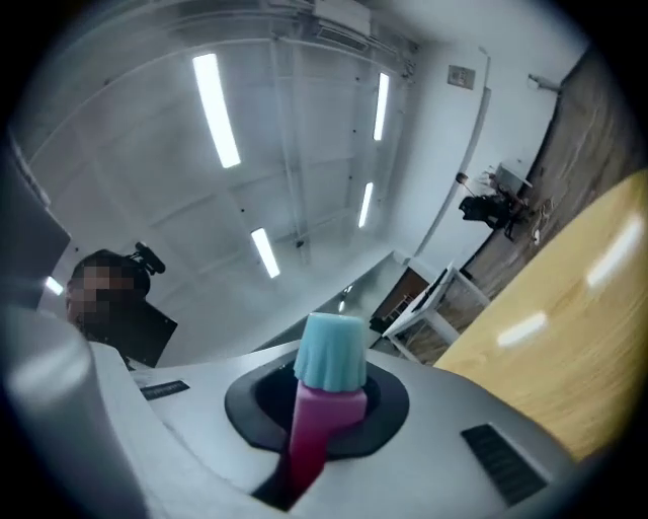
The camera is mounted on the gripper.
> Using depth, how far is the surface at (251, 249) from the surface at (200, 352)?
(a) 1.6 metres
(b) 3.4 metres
(b) 3.4 metres
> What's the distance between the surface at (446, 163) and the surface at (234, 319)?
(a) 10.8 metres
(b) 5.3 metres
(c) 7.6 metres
(c) 7.6 metres
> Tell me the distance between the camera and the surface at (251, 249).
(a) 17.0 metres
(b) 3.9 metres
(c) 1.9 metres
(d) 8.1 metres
(b) 3.9 metres
